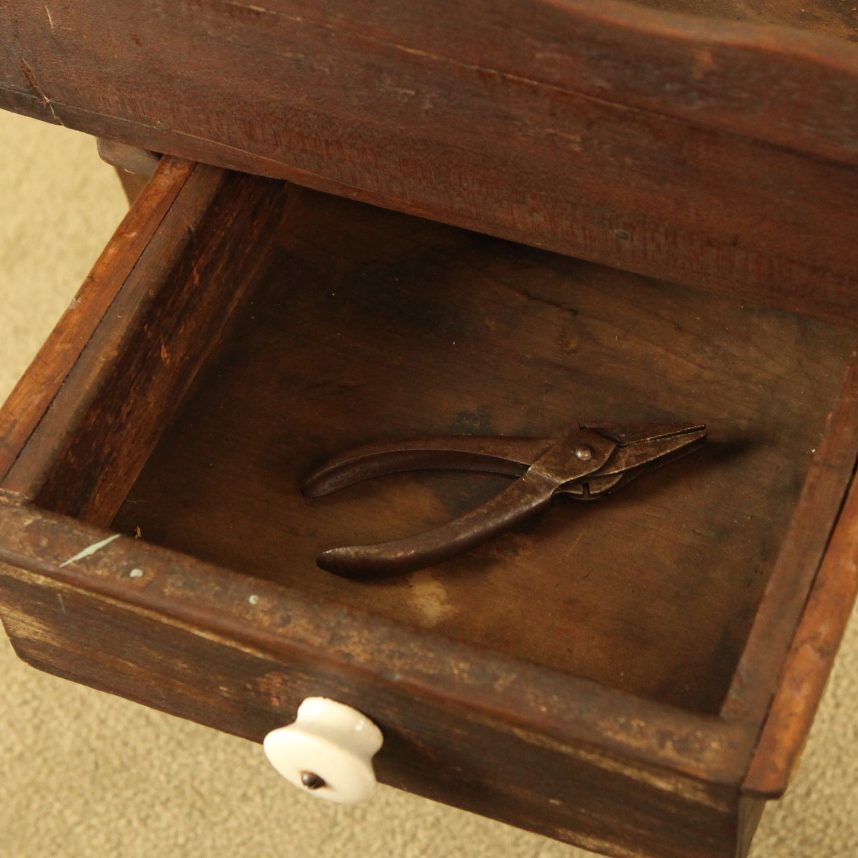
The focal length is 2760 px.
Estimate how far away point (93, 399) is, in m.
0.924
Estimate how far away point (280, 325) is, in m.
1.023
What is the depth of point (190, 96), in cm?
92.6
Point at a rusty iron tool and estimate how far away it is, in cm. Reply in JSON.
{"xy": [509, 458], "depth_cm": 97.1}
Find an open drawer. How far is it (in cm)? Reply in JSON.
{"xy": [501, 632], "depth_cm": 94.7}
